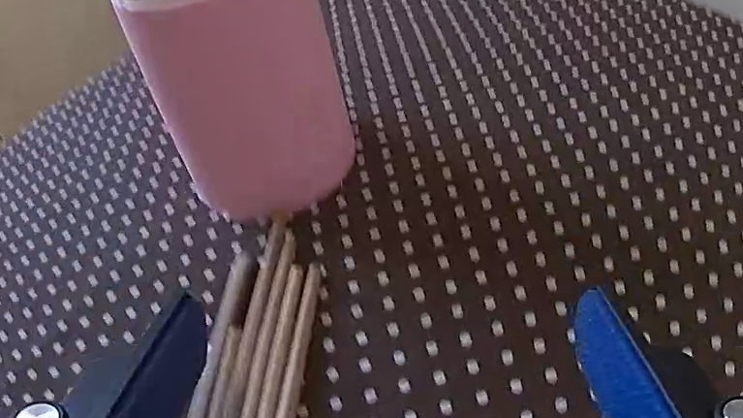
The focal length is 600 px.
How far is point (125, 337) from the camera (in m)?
0.22
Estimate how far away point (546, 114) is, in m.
0.29
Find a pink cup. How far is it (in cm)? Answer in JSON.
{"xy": [233, 55], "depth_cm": 21.1}
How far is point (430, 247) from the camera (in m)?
0.23
